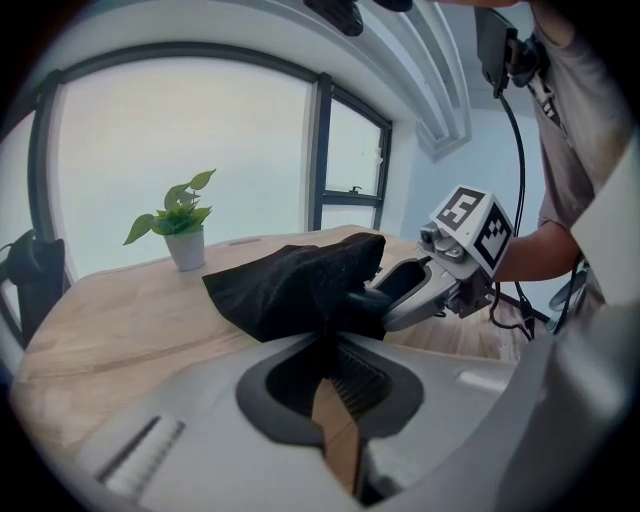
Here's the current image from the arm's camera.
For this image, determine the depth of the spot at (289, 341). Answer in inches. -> About 3.5 inches from the camera.
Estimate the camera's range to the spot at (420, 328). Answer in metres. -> Roughly 0.209 metres.
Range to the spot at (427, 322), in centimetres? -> That's 22.0 centimetres.
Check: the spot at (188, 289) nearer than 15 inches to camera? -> Yes.
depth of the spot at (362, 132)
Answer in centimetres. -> About 106.0 centimetres.
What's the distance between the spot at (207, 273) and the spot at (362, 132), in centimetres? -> Just about 149.4 centimetres.
